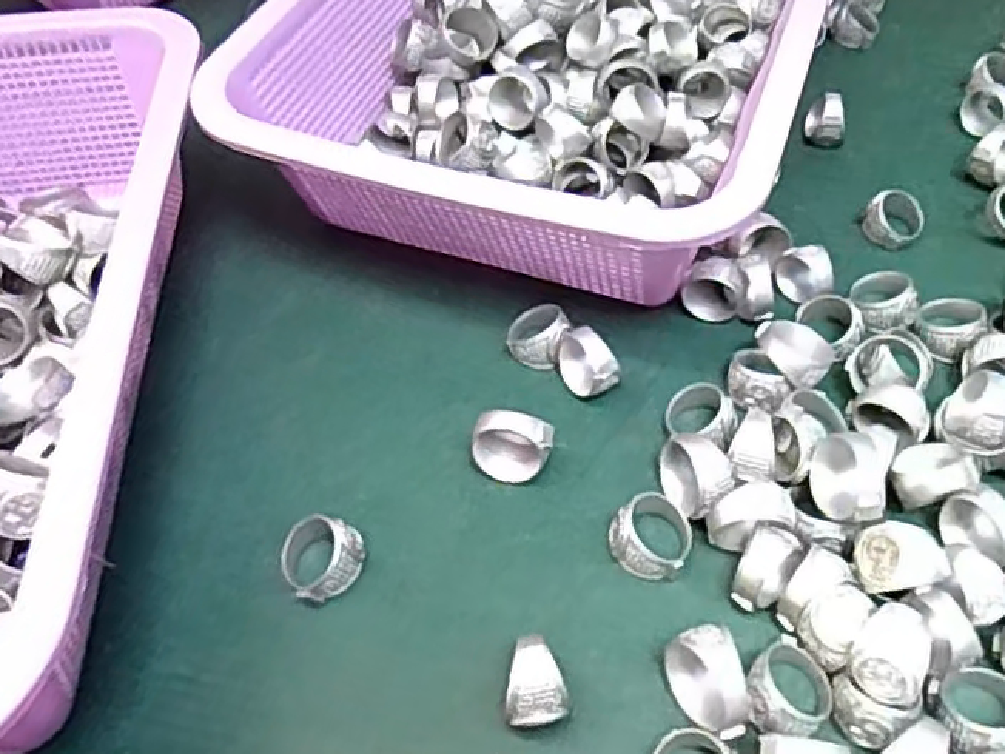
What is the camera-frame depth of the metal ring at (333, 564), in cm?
29.7
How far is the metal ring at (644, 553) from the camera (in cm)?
29.9
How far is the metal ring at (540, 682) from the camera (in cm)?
26.4
